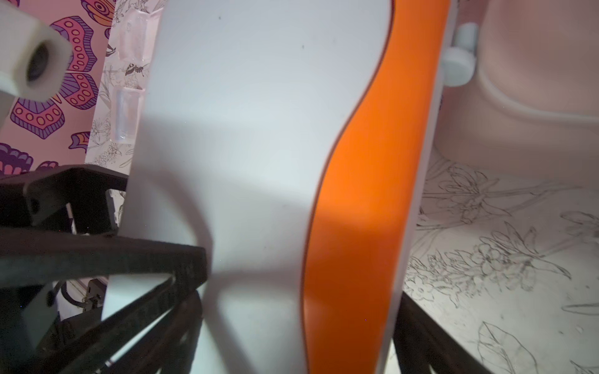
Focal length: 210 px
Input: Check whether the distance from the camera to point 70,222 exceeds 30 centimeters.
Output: Nope.
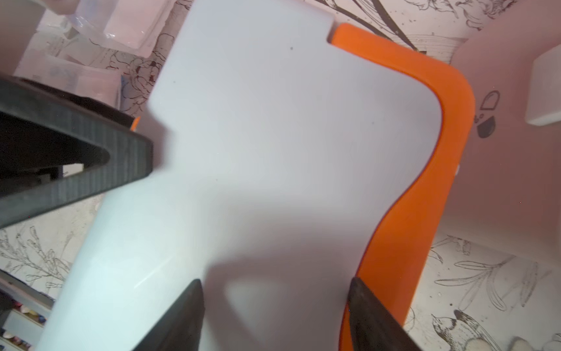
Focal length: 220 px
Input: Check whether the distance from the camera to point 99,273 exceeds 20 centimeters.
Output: Nope.
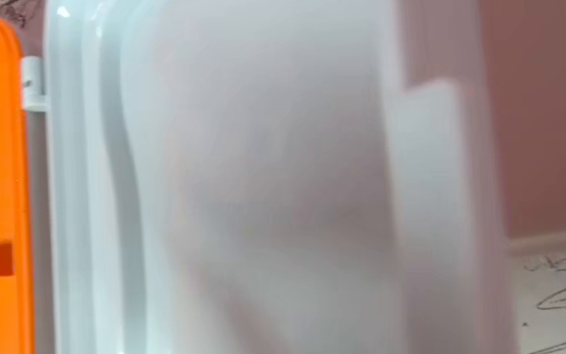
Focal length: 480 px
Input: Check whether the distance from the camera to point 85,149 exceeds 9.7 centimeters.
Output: Yep.
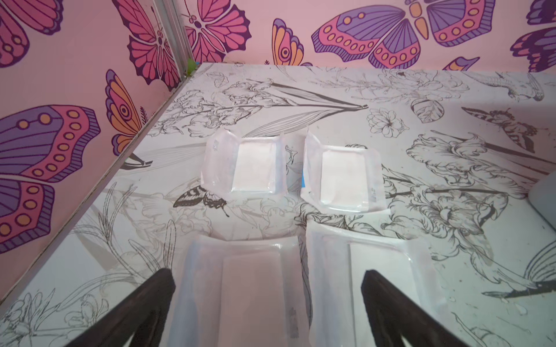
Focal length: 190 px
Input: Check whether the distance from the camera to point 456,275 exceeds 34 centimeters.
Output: Nope.
